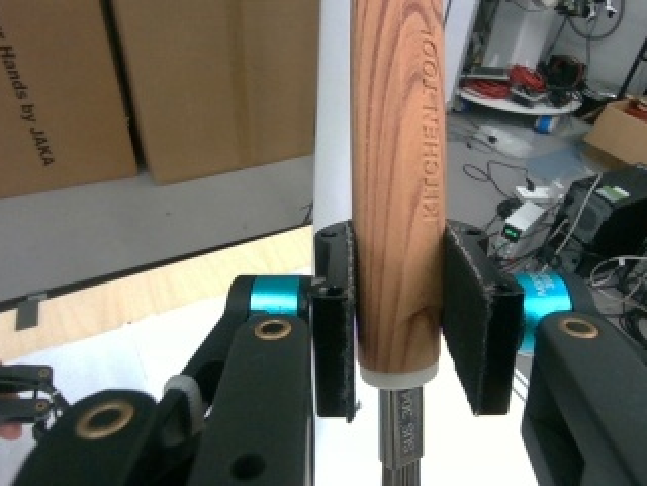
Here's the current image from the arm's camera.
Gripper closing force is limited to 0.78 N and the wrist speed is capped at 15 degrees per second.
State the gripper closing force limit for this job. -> 0.78 N
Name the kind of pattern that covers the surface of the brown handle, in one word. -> Woodgrain
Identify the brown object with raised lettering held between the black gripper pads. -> It is the handle of a kitchen tool.
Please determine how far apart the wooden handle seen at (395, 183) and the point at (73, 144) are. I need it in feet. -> 6.2
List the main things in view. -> A gripper holding a kitchen tool, a pale table, cardboard boxes, cables and some electronic equipment are in view.
